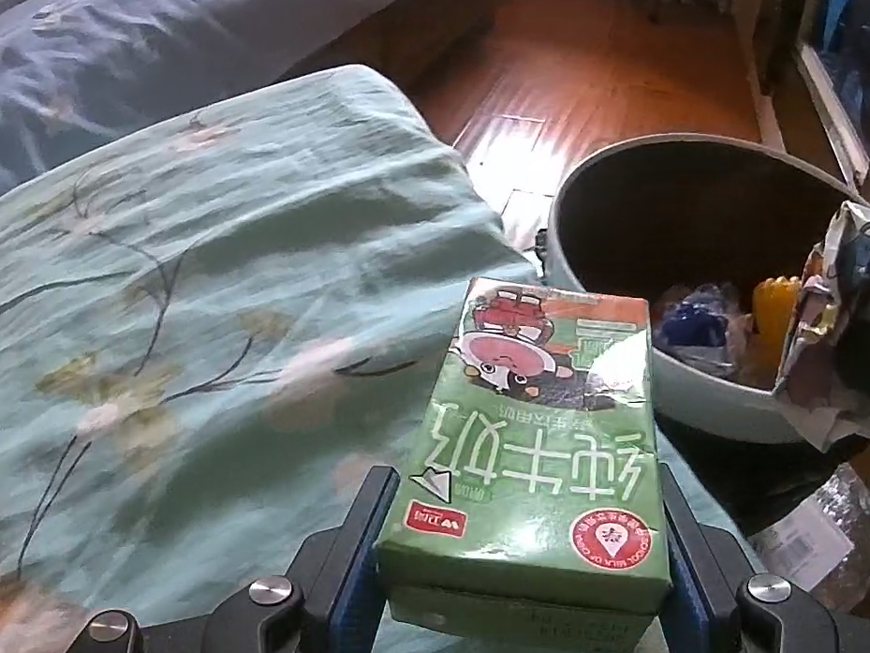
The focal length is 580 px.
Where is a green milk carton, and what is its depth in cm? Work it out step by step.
Location: (540, 440)
Edge pixels: (411, 449), (657, 480)
Size in pixels = sqrt((657 - 411)**2 + (480 - 449)**2) = 248 px
Actual size ~ 4.5 cm
Depth = focal length * actual size / size in pixels = 580 * 4.5 / 248 = 10.5 cm
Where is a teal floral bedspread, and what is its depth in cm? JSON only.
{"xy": [89, 365], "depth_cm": 18.4}
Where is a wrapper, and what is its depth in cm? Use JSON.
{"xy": [859, 310], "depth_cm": 13.1}
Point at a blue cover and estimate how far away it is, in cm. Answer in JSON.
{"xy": [137, 0], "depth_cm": 47.3}
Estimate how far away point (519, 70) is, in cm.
145.9
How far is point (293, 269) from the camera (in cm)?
21.9
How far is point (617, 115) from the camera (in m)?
1.31
